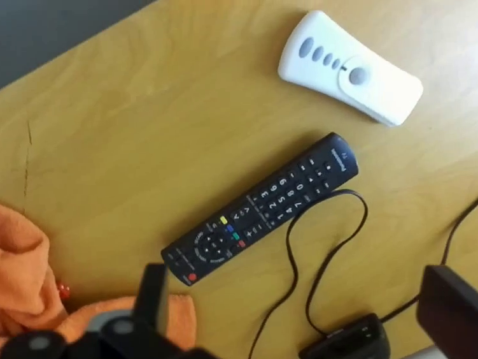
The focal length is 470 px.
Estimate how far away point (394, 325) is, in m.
0.562
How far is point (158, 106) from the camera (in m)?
0.437
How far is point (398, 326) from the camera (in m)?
0.564
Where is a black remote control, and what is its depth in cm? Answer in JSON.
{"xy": [260, 208], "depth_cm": 45.8}
